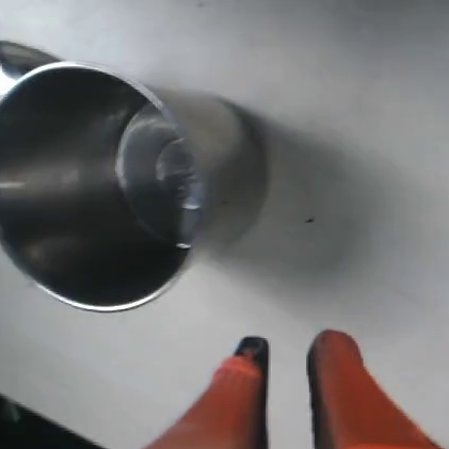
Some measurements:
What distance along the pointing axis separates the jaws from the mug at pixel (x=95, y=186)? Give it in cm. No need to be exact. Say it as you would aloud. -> twelve centimetres
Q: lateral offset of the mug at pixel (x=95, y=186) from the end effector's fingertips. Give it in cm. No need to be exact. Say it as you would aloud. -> left by nine centimetres
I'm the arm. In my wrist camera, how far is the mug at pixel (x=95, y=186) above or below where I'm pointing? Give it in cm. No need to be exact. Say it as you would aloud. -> up by one centimetre
